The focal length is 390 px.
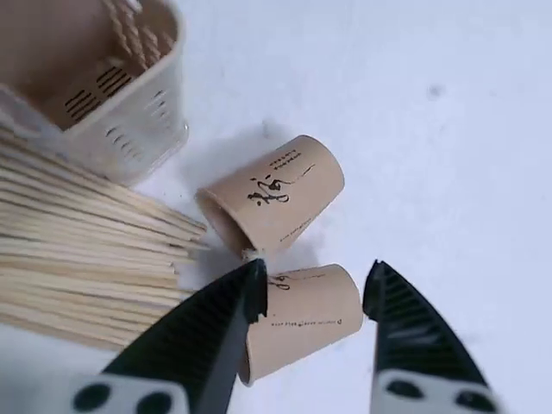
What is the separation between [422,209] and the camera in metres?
0.343

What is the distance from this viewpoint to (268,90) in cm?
32.1

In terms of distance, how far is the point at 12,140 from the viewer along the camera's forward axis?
283mm

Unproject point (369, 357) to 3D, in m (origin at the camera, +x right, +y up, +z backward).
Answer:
(0.070, -0.124, -0.323)

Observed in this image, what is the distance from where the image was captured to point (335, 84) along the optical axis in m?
0.333

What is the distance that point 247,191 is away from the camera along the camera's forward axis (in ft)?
0.755

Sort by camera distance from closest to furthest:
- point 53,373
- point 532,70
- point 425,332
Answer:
point 425,332, point 53,373, point 532,70

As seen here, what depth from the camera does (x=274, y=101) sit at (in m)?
0.321

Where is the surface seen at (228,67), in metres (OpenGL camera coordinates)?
(-0.045, 0.113, -0.315)

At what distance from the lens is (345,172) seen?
0.330 m

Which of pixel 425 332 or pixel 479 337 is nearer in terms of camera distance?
pixel 425 332

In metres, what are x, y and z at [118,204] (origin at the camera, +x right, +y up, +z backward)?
(-0.124, 0.002, -0.292)

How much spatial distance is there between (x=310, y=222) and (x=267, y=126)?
0.342 feet

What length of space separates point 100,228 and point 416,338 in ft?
0.849

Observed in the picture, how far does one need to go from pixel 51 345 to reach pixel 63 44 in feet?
0.681

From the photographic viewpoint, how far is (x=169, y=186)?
0.300 metres

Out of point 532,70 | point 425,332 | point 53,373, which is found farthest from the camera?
point 532,70

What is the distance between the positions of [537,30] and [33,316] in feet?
1.658

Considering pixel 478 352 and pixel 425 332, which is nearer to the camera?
pixel 425 332

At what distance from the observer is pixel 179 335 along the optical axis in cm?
9.6

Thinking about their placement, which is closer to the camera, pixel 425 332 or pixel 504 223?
pixel 425 332

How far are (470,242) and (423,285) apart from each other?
0.196 feet

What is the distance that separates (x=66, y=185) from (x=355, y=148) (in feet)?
0.747
